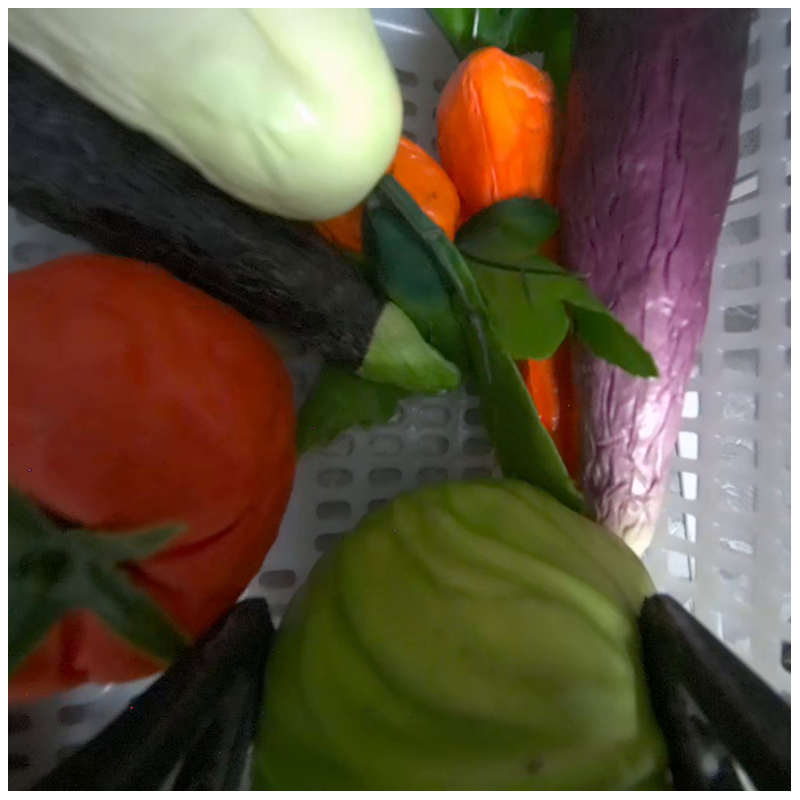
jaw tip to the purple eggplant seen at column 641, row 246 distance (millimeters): 90
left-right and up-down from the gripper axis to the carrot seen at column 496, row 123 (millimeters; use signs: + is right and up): 11, 91
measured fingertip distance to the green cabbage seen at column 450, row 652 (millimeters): 25
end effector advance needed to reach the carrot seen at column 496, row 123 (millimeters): 63
